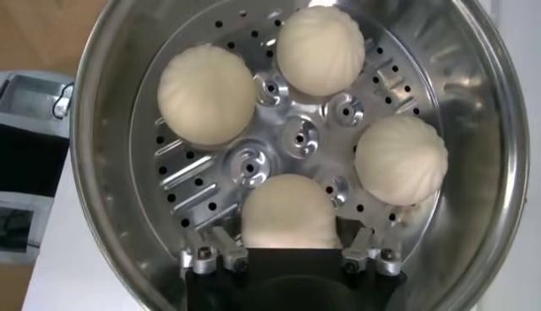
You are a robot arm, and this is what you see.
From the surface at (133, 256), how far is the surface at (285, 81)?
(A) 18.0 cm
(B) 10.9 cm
(A) 18.0 cm
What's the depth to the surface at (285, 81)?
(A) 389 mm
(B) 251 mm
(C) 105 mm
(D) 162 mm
(B) 251 mm
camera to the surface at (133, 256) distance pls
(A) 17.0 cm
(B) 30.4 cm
(A) 17.0 cm
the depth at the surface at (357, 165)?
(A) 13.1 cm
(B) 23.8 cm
(B) 23.8 cm
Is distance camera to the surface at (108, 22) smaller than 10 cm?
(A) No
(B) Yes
(A) No
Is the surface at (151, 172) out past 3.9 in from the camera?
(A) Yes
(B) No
(A) Yes
